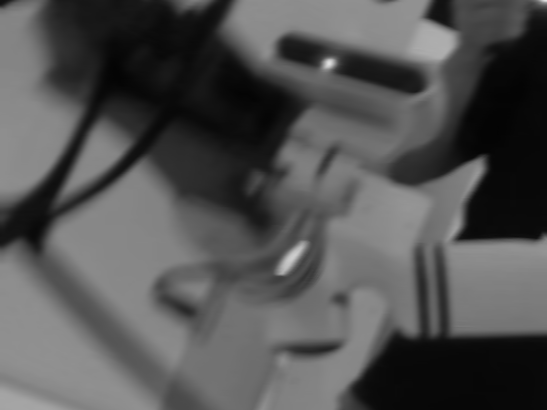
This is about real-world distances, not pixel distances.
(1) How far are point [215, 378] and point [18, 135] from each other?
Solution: 71.8 cm.
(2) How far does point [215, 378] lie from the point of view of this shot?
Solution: 133.0 cm.
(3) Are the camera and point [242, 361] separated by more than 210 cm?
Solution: No.
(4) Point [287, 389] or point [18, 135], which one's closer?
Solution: Point [18, 135].
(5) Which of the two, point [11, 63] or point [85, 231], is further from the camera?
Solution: Point [85, 231].
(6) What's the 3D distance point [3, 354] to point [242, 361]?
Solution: 58.8 cm.
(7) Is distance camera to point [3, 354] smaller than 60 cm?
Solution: No.
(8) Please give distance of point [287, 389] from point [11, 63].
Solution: 97.3 cm.
